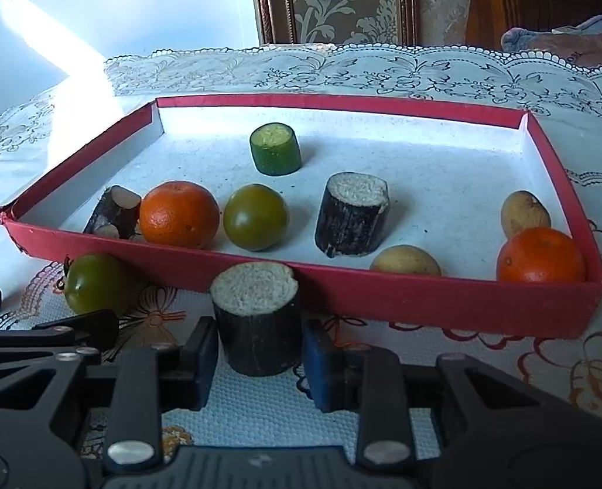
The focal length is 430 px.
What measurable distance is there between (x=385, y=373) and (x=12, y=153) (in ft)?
1.525

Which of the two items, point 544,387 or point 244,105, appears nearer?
point 544,387

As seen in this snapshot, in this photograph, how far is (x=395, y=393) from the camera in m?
0.076

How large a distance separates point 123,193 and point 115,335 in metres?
0.088

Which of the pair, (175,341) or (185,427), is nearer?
(185,427)

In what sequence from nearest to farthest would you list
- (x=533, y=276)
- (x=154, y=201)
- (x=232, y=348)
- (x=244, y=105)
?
(x=232, y=348)
(x=533, y=276)
(x=154, y=201)
(x=244, y=105)

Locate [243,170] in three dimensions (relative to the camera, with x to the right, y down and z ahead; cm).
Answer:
(-4.1, -5.3, 30.7)

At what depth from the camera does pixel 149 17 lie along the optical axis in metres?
0.766

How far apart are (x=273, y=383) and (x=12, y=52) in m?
0.881

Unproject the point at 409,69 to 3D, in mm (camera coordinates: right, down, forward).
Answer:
(133, -204, 479)

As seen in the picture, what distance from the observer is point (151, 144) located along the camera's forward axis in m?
0.355

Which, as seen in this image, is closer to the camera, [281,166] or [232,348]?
[232,348]

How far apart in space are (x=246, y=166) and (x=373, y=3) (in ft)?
2.587

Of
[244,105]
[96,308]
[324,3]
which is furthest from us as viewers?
[324,3]

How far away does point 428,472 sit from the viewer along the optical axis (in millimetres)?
55

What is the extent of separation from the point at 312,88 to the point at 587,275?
351 mm

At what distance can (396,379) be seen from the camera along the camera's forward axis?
8.2 cm

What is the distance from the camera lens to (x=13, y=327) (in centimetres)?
19.3

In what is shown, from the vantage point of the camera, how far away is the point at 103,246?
200 millimetres

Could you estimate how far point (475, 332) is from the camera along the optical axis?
178 mm

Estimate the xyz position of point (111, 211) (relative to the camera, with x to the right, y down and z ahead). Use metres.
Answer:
(-0.098, -0.017, 0.212)

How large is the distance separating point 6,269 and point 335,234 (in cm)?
20.5

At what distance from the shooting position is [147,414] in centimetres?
6.6
